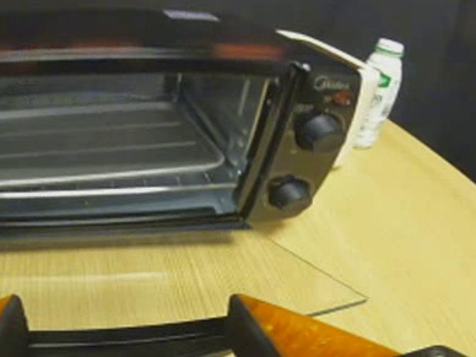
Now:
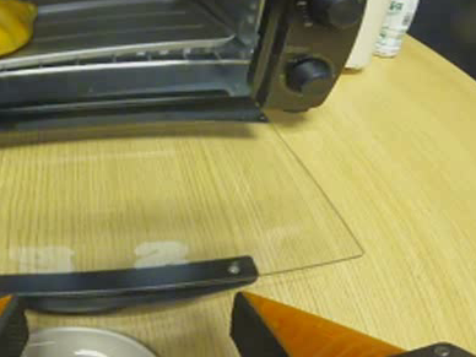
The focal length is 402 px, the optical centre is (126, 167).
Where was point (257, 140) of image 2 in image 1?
[238, 246]
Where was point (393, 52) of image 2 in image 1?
[371, 142]
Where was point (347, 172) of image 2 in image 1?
[321, 273]
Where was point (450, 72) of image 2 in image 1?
[426, 153]
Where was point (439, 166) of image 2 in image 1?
[409, 257]
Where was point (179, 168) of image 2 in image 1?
[167, 275]
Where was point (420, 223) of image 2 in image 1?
[387, 317]
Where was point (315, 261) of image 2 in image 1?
hidden
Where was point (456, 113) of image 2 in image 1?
[430, 198]
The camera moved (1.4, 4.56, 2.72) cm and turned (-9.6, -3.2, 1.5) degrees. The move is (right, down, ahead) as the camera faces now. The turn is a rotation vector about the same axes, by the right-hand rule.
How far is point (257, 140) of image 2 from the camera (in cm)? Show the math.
Match in image 1: (238, 246)
Lens distortion: too large to triangulate
Depth ≈ 33.1 cm
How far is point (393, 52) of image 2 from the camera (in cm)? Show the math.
Match in image 1: (371, 142)
Lens distortion: too large to triangulate
Depth ≈ 46.3 cm
